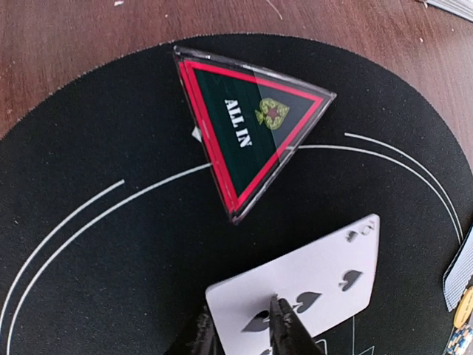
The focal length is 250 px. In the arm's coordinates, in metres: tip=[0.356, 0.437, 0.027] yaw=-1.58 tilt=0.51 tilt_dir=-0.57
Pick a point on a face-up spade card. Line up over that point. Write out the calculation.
Face-up spade card: pixel (324, 277)
Going straight down, the gripper lands at: (244, 309)
Gap right in the picture: about 0.037 m
Gap up in the picture: about 0.009 m
Picture right, in the arm's axes = (cos(yaw), sin(yaw)) = (cos(-1.58), sin(-1.58)) = (-0.009, -1.000)
Picture up, in the arm's axes = (-sin(yaw), cos(yaw)) = (1.000, -0.009)
Move = gap right * picture right + gap up * picture up = 0.037 * (-0.009, -1.000) + 0.009 * (1.000, -0.009) = (0.009, -0.037) m
Goal = tip + move = (0.356, 0.437) + (0.009, -0.037) = (0.365, 0.400) m
Distance to move = sqrt(0.009^2 + (-0.037)^2) = 0.038 m
Lined up before moving (within 0.02 m)? 0.038 >= 0.02, so no
